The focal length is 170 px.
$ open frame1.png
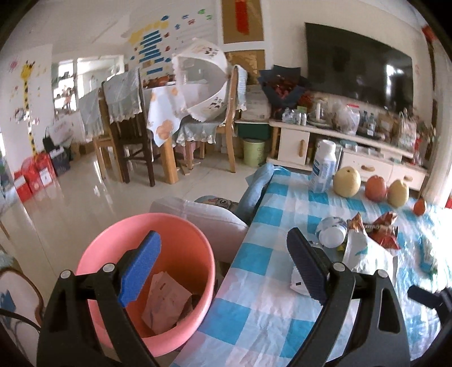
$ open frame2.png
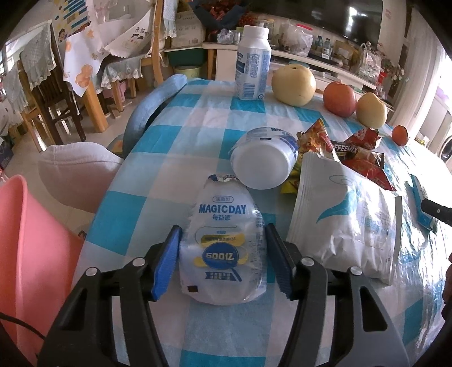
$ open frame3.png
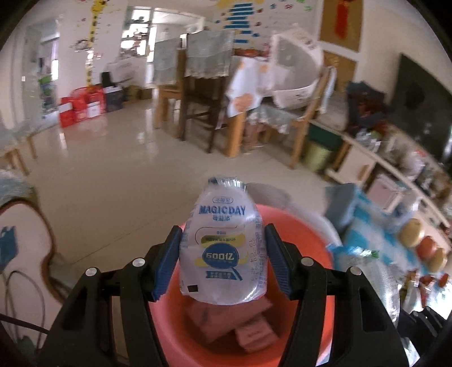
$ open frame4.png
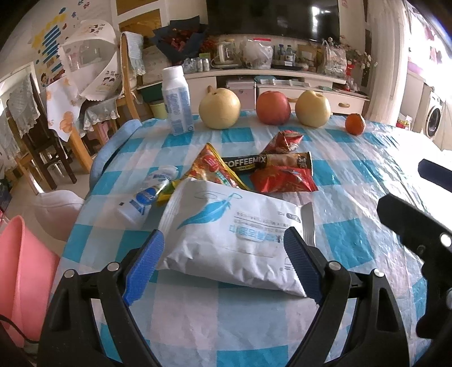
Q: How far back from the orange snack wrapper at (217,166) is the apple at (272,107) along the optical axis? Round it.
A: 11 cm
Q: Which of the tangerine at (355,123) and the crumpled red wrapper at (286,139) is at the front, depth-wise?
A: The crumpled red wrapper
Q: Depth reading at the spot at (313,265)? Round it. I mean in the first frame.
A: 7 cm
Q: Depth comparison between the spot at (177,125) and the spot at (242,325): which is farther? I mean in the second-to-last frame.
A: The spot at (177,125)
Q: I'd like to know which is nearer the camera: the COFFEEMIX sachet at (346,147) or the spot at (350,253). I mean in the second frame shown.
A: The spot at (350,253)
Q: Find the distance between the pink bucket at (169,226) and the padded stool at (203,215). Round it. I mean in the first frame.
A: 9 cm
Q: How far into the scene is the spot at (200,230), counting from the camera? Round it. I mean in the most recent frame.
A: 13 cm
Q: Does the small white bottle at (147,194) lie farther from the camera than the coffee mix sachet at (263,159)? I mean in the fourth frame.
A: No
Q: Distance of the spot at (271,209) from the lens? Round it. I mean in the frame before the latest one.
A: 22 cm
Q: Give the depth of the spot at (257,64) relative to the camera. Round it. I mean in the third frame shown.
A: 90 cm
